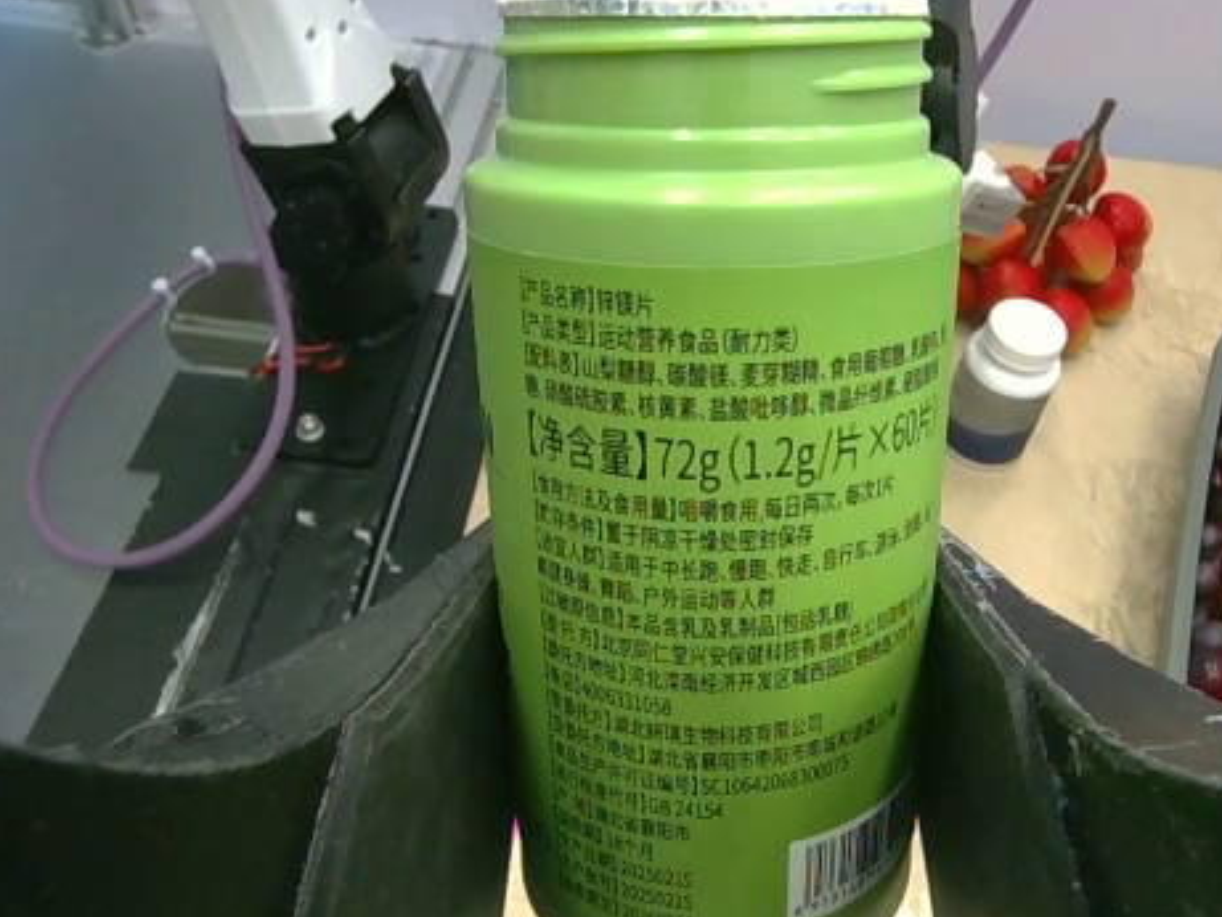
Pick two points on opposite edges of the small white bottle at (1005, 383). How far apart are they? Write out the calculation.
True size ≈ 9.1 cm
Edge pixels: (985, 463), (1026, 301)
Apparent size = √((1026 − 985)² + (463 − 301)²) = 167 px
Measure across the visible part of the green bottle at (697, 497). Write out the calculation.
True size ≈ 4.5 cm
Edge pixels: (491, 496), (939, 500)
Apparent size = √((939 − 491)² + (500 − 496)²) = 448 px
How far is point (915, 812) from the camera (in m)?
0.125
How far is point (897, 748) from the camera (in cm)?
11.2
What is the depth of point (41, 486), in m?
0.494
